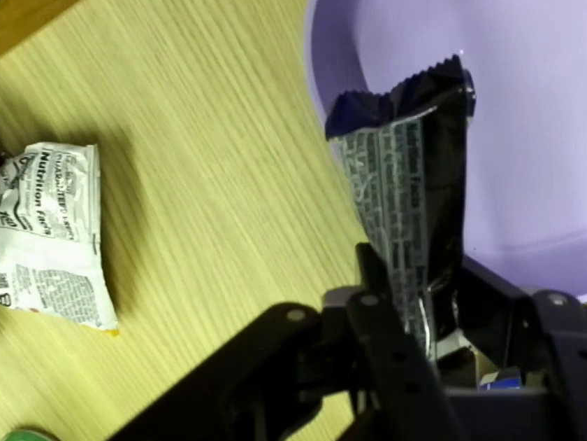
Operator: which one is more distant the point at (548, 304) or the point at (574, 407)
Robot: the point at (548, 304)
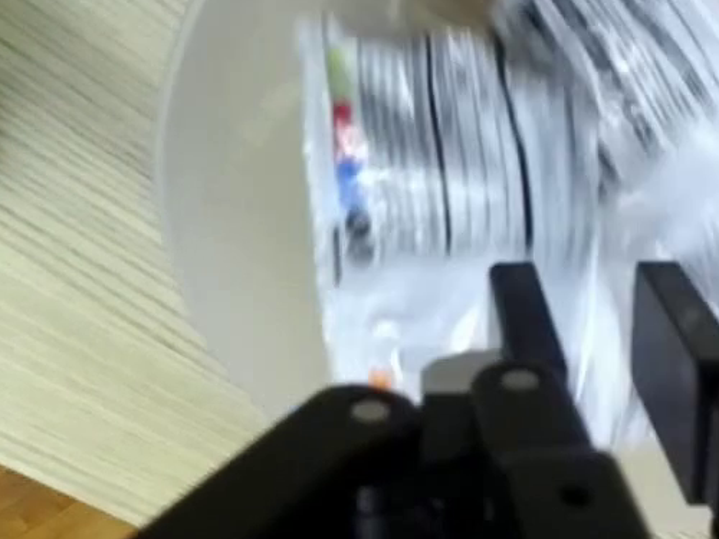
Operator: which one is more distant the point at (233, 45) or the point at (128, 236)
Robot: the point at (128, 236)
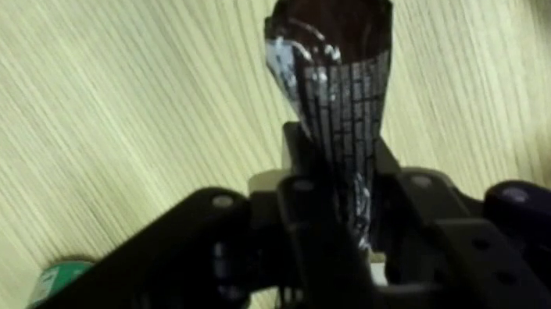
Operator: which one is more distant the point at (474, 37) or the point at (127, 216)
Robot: the point at (127, 216)
